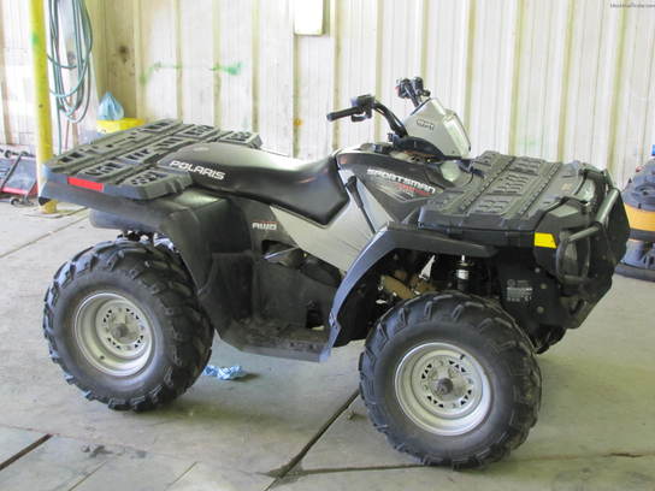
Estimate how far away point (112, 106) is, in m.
8.836
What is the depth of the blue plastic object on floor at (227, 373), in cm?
449.2
